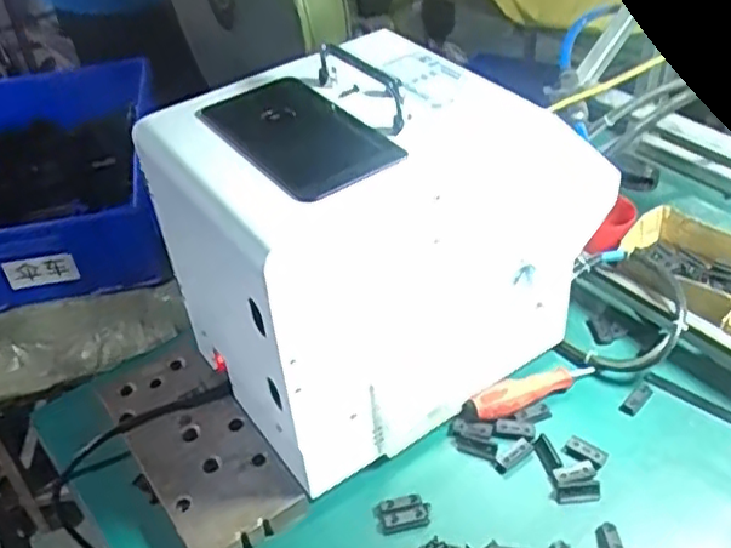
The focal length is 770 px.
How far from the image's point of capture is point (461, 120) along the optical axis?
59.9 cm

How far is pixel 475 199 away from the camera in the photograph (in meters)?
0.588

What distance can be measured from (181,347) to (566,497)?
1.366 ft

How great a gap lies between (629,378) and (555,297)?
0.390 ft

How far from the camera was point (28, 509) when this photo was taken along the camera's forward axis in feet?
5.315

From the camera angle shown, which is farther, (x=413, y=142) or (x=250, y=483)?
(x=250, y=483)

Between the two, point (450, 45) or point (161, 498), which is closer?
point (161, 498)

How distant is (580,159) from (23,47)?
2.244 m

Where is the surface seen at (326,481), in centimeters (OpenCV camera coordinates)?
(-3.3, 17.8, 65.8)

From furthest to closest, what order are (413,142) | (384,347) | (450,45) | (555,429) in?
(450,45) → (555,429) → (384,347) → (413,142)

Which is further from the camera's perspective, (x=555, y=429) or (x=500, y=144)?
(x=555, y=429)

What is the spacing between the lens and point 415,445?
27.68 inches

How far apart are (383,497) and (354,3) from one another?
774 mm

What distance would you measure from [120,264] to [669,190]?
2.710ft

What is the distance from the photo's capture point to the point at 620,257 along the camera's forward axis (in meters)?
0.783

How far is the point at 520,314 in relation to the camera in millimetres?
699

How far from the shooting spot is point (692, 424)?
697mm

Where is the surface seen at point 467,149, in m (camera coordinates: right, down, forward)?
(0.077, -0.094, 0.582)

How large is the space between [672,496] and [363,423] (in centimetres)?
26.3

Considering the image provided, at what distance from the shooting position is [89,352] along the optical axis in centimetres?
115.9

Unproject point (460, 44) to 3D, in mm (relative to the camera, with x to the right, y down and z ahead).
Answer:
(169, -411, 1381)

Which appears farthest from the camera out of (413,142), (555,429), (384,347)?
(555,429)

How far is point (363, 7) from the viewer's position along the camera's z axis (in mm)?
1183
